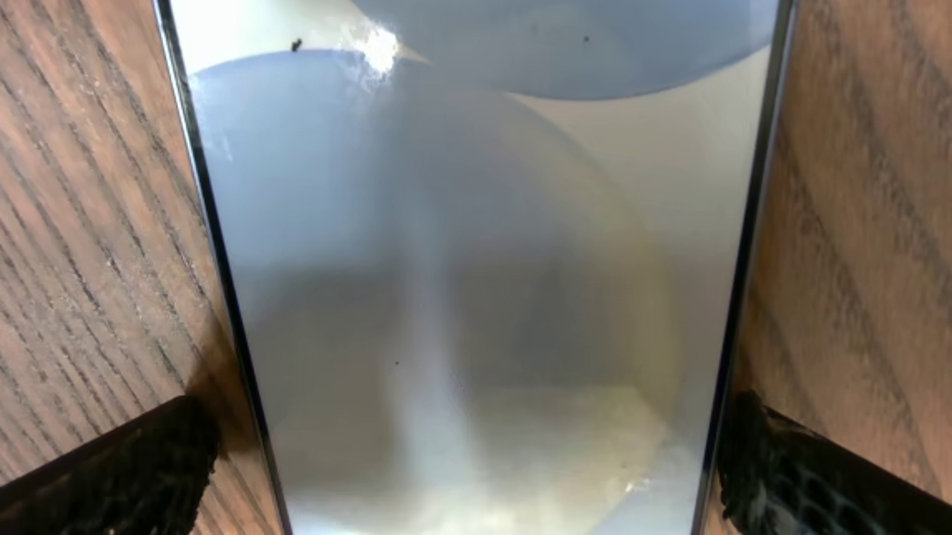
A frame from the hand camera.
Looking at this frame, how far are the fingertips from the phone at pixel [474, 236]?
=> 37 millimeters
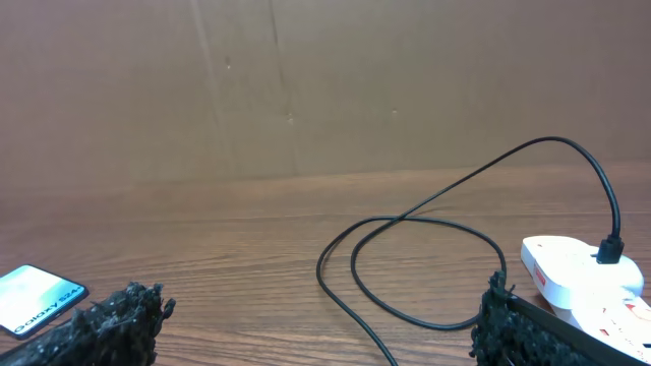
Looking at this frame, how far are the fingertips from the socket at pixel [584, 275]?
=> 281 millimeters
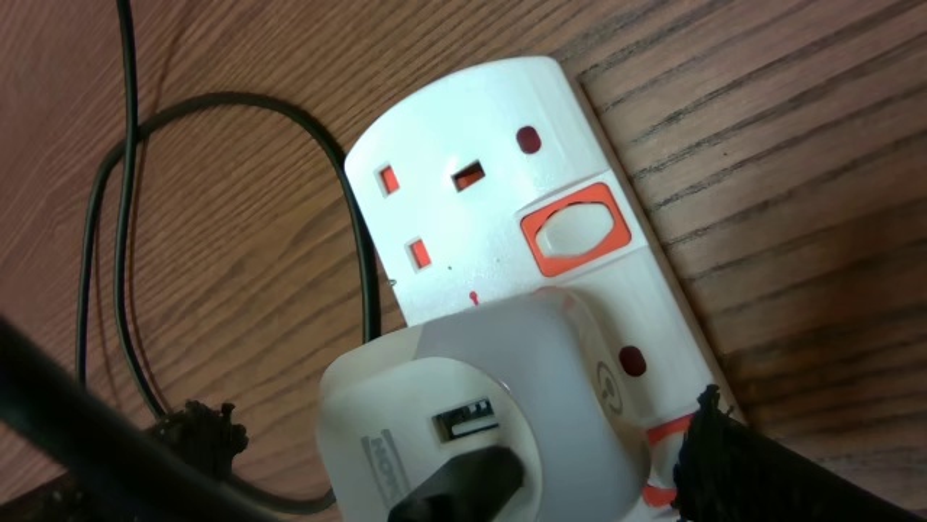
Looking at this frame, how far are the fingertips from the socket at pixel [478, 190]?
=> 56 millimeters
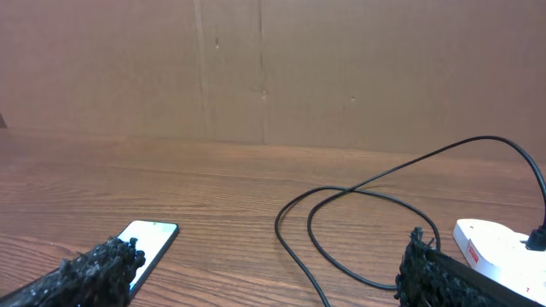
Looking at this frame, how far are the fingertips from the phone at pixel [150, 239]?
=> 323 millimeters
